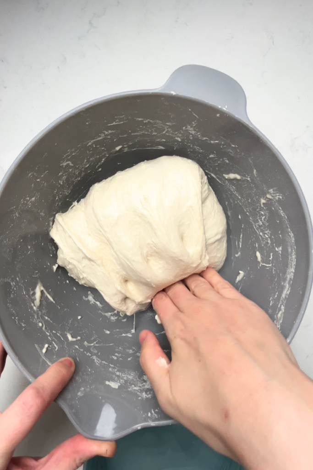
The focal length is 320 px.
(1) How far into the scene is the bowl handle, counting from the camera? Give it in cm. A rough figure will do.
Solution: The depth is 27 centimeters.
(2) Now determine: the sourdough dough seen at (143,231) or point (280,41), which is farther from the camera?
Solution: Looks like point (280,41).
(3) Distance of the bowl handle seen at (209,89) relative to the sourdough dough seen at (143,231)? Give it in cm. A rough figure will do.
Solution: roughly 14 centimeters
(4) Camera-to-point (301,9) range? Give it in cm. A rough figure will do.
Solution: About 41 centimeters from the camera.
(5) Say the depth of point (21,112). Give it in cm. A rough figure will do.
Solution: 39 centimeters or so.
